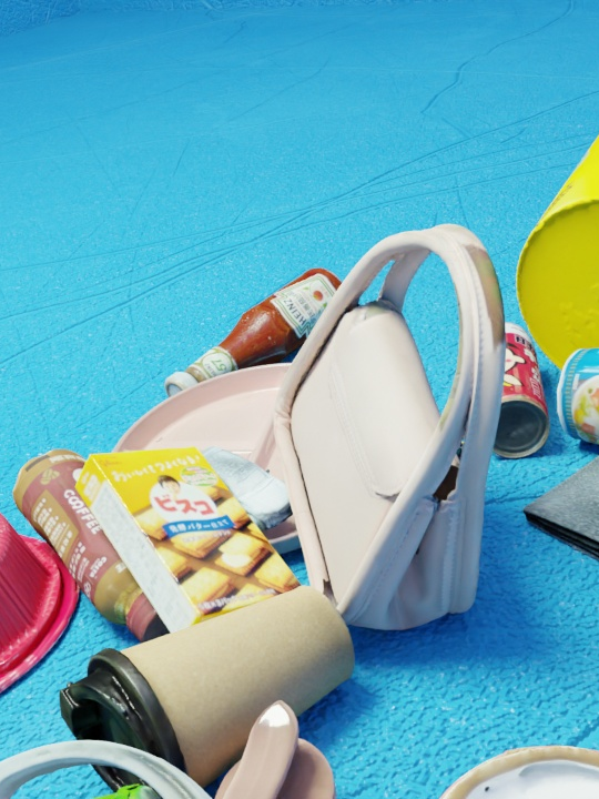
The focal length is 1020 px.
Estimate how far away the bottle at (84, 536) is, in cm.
67.8
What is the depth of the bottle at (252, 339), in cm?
93.4
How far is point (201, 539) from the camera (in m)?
0.625
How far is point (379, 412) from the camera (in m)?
0.562
